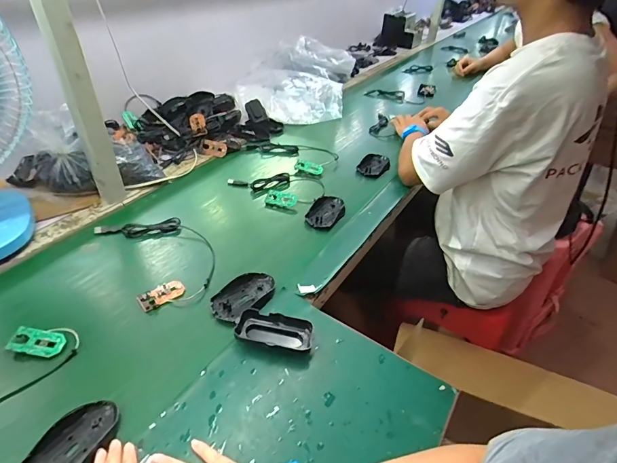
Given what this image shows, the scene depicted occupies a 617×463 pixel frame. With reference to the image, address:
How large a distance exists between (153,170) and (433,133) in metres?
0.627

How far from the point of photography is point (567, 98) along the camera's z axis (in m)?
0.671

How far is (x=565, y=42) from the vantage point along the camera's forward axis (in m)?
0.649

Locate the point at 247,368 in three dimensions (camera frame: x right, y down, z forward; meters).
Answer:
(-0.084, 0.188, 0.522)

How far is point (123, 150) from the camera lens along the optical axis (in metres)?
0.823

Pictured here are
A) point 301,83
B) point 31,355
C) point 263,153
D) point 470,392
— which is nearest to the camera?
point 31,355

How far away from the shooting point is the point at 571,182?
0.798 m

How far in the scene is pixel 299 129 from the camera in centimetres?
120.9

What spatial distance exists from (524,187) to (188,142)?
0.789 metres

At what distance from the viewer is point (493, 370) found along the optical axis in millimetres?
890

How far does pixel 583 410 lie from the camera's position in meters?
0.813

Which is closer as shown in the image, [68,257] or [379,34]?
[68,257]

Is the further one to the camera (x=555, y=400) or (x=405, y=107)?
(x=405, y=107)

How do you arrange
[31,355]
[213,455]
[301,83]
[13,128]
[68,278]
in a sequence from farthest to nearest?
[301,83] > [68,278] > [13,128] > [31,355] > [213,455]

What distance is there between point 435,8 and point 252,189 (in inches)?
82.72

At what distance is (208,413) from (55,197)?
593mm

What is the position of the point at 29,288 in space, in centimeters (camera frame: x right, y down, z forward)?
(-48.1, 9.9, 65.4)

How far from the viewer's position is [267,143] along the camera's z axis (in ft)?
3.396

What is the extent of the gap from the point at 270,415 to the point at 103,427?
0.200 m

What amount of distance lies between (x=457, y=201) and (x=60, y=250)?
829 mm

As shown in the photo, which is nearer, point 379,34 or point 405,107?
point 405,107

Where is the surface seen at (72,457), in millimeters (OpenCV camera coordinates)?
(-268, 257, 430)

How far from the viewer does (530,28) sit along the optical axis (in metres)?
0.823
